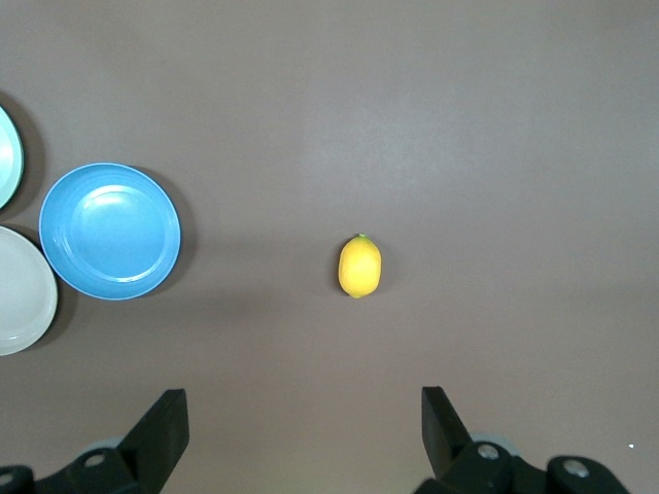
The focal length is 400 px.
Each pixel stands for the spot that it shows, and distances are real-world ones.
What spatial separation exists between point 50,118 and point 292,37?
0.367 metres

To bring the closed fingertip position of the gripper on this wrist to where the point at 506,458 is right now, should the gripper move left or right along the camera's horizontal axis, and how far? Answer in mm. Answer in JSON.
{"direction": "right", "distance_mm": 56}

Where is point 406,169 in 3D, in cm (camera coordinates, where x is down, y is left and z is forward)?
(-11.8, -11.0, 59.4)

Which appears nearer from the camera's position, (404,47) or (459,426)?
(459,426)

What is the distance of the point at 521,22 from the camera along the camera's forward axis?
0.565m

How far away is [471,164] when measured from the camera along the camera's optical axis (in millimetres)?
595

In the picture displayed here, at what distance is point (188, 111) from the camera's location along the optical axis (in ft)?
1.877

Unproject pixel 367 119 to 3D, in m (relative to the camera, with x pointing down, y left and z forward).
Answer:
(-0.188, -0.051, 0.581)

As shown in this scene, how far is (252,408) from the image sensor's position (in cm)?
64.5

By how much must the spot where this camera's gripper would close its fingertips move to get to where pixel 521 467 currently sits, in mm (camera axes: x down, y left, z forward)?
(-3, -60, -61)

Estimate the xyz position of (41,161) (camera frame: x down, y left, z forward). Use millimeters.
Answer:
(-128, 424, 576)

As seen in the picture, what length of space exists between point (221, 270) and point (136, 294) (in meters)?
0.127

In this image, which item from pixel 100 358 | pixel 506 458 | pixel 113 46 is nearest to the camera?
pixel 506 458

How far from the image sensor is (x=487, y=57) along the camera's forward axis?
572 mm

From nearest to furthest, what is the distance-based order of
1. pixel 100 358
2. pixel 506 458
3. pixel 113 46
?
pixel 506 458 < pixel 113 46 < pixel 100 358

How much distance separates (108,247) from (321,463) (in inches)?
19.10

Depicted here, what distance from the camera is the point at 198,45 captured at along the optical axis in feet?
1.832

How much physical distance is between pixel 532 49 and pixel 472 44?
9.0 cm

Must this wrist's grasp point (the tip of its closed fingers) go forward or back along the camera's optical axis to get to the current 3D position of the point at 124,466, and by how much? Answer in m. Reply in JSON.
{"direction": "back", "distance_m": 0.062}

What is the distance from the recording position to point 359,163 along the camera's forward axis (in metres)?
0.590

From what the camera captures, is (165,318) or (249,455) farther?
(249,455)

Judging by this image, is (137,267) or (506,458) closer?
(506,458)

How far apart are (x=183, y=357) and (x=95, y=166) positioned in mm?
313

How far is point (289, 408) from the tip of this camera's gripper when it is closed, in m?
0.526

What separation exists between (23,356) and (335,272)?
507 mm

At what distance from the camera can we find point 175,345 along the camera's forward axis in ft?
2.049

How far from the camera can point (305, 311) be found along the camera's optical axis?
0.623 metres
